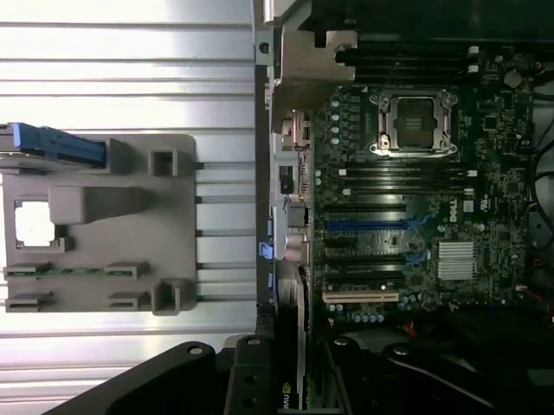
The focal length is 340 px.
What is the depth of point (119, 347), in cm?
40.9
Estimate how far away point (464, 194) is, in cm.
38.0
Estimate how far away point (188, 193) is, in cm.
39.7
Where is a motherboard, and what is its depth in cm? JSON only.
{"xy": [414, 169], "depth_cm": 38.8}
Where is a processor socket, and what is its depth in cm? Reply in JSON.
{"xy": [414, 117], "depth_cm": 38.4}
